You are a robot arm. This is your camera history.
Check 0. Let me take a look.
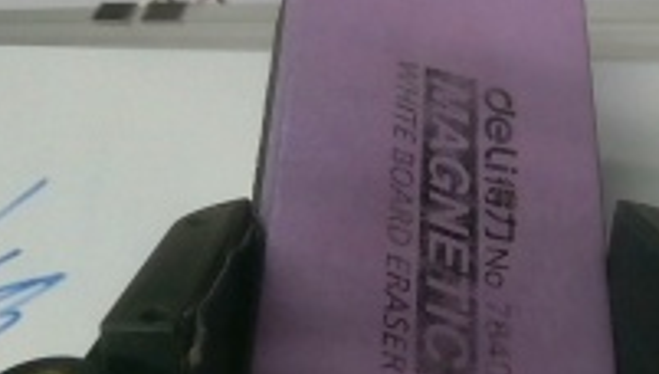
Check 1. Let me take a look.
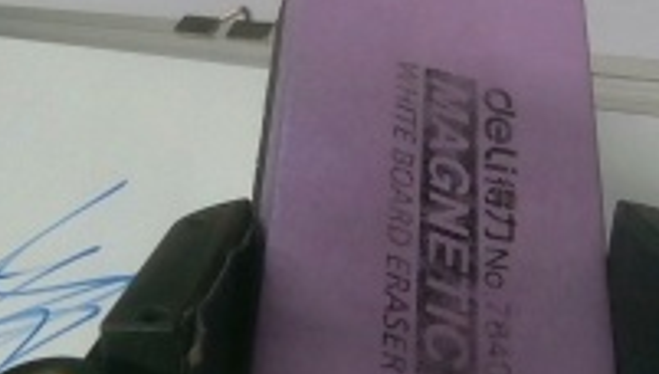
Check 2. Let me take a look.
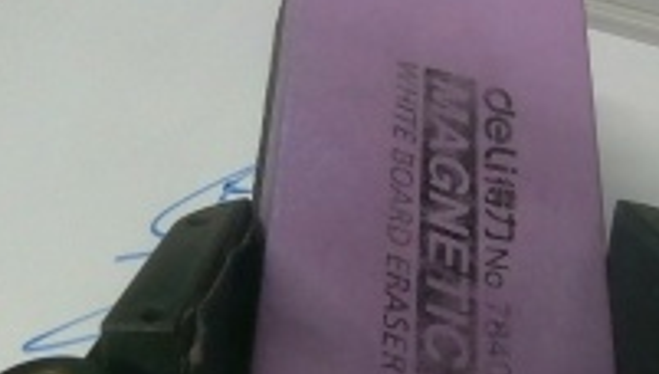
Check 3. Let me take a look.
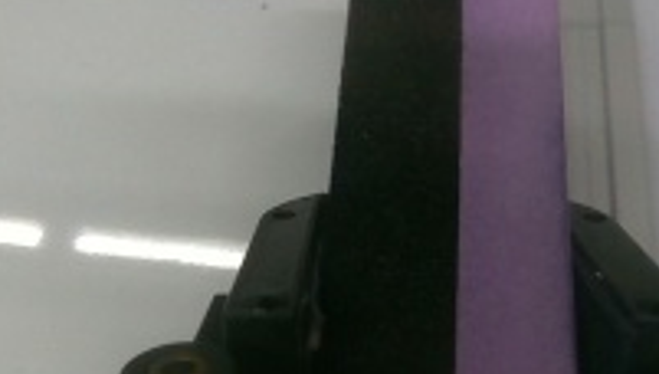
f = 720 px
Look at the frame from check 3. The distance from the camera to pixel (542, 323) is 3.1 inches.
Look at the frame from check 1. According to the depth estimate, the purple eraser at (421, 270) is 3.5 inches from the camera.
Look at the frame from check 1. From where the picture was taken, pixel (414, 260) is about 3.5 inches away.
